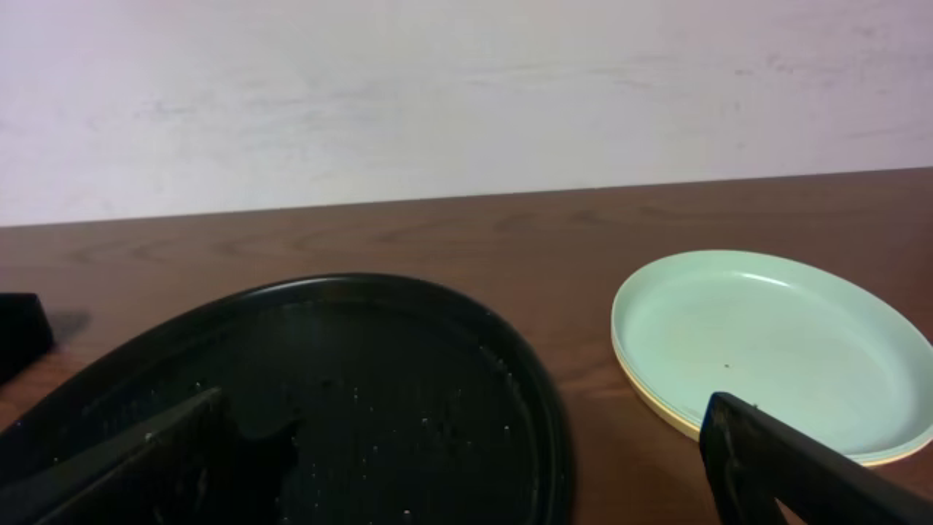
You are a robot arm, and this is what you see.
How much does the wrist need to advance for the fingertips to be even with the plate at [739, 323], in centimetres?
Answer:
22.2 centimetres
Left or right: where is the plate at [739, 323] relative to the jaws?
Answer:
right
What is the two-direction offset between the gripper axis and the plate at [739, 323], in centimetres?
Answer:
right 20.1 centimetres, down 11.2 centimetres
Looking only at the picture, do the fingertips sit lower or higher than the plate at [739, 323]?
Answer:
lower
